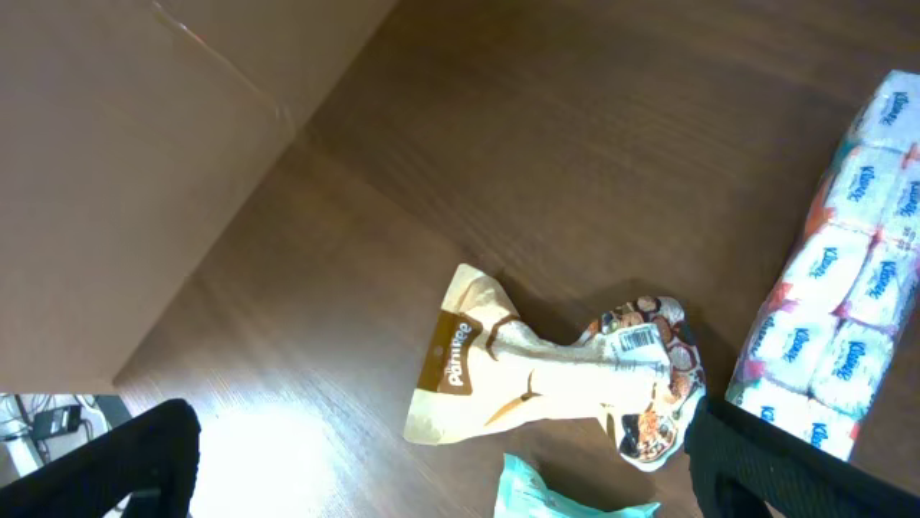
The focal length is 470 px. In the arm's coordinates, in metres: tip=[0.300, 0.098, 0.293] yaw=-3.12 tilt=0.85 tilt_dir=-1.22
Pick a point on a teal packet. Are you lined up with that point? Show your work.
Teal packet: pixel (525, 481)
Going straight down, the gripper lands at: (590, 422)
Error right in the picture ≈ -0.047 m
Error up in the picture ≈ -0.041 m
Picture right, in the arm's axes = (cos(yaw), sin(yaw)) = (cos(-3.12), sin(-3.12)) = (-1.000, -0.022)
Picture up, in the arm's axes = (-sin(yaw), cos(yaw)) = (0.022, -1.000)
Move = error right × picture right + error up × picture up = -0.047 × (-1.000, -0.022) + (-0.041) × (0.022, -1.000) = (0.046, 0.042) m
Target = tip + move = (0.300, 0.098) + (0.046, 0.042) = (0.346, 0.140) m
Distance to move = √(0.046² + 0.042²) = 0.062 m
Lined up (within 0.02 m)? 0.062 ≥ 0.02, so no
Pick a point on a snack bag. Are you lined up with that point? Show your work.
Snack bag: pixel (503, 380)
Going straight down, the gripper lands at: (590, 422)
Error right in the picture ≈ -0.059 m
Error up in the picture ≈ 0.031 m
Picture right, in the arm's axes = (cos(yaw), sin(yaw)) = (cos(-3.12), sin(-3.12)) = (-1.000, -0.022)
Picture up, in the arm's axes = (-sin(yaw), cos(yaw)) = (0.022, -1.000)
Move = error right × picture right + error up × picture up = -0.059 × (-1.000, -0.022) + 0.031 × (0.022, -1.000) = (0.060, -0.030) m
Target = tip + move = (0.300, 0.098) + (0.060, -0.030) = (0.360, 0.068) m
Distance to move = √(0.060² + (-0.030)²) = 0.067 m
Lined up (within 0.02 m)? 0.067 ≥ 0.02, so no
